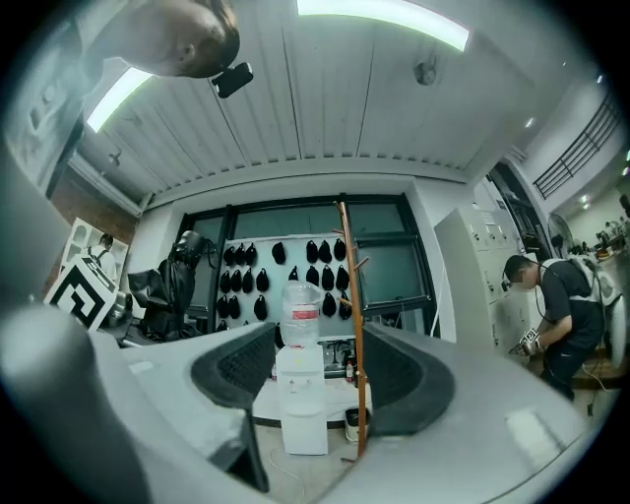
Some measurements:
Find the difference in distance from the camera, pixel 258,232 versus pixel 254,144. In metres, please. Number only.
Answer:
0.52
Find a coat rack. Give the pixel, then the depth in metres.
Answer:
356,334, 0.60m
